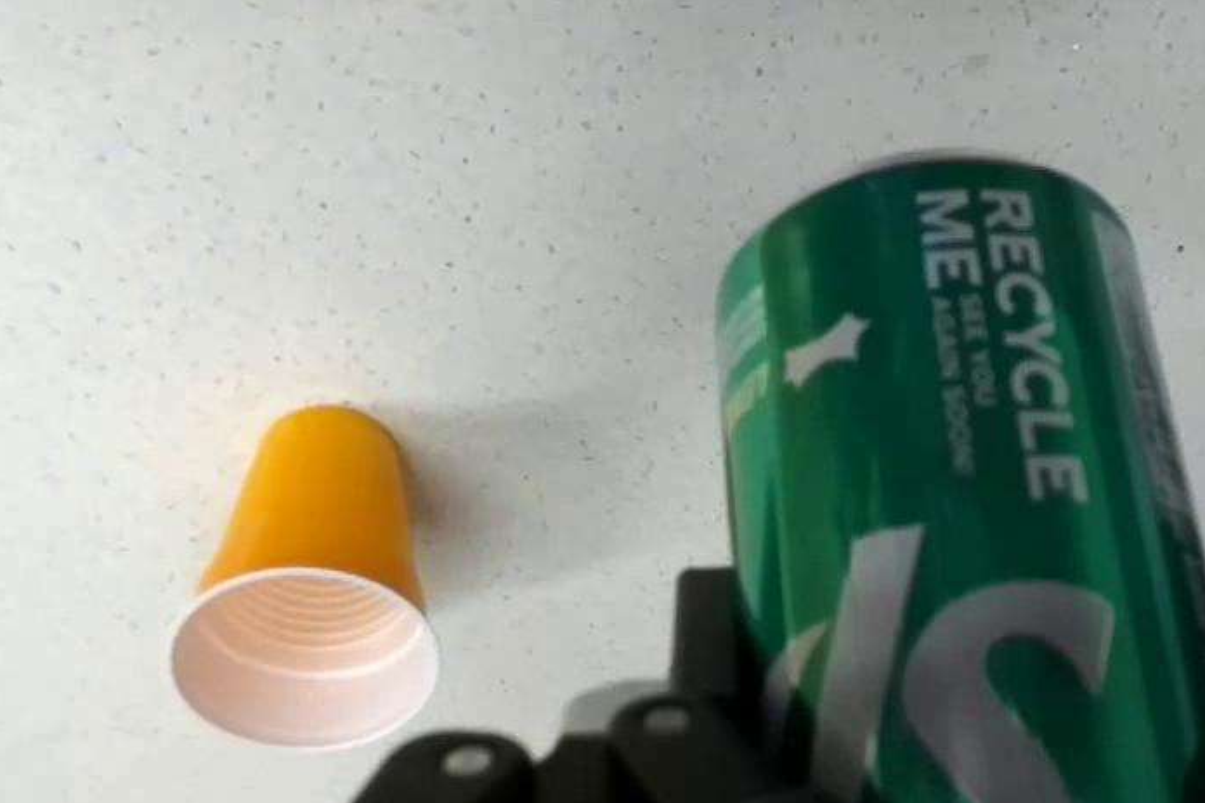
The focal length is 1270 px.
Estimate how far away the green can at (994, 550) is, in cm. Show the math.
Real span ≈ 5.1 cm
Edges: (744, 605), (1192, 508)
Apparent span = sqrt((1192 - 744)^2 + (605 - 508)^2) = 458 px
Depth = focal length * real span / apparent span = 1270 * 5.1 / 458 = 14.1 cm
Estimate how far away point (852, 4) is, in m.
0.445
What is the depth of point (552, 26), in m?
0.434
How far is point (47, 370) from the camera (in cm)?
48.4
